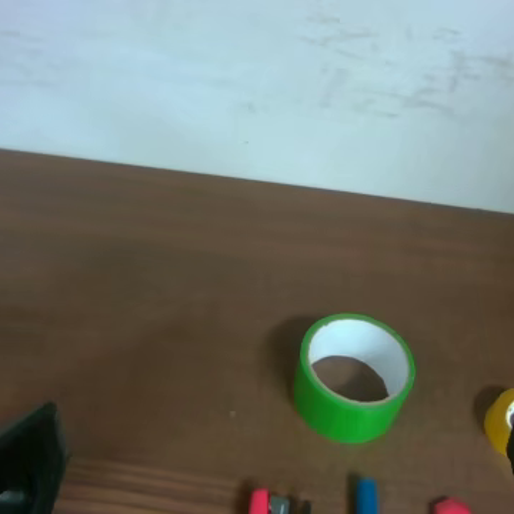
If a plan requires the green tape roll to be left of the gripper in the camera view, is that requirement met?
no
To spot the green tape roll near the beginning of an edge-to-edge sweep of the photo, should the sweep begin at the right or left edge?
right
